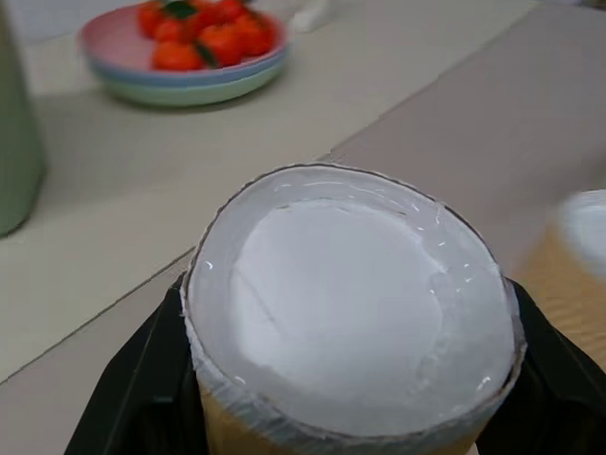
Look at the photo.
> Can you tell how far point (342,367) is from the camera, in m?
Point (342,367) has a depth from the camera of 0.059 meters.
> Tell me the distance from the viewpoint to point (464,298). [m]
The camera sees point (464,298) at a depth of 0.067 meters.
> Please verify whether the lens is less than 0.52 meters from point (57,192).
yep
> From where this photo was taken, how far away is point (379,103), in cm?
Point (379,103) is at a depth of 41.0 centimeters.
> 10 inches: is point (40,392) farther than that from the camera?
nope
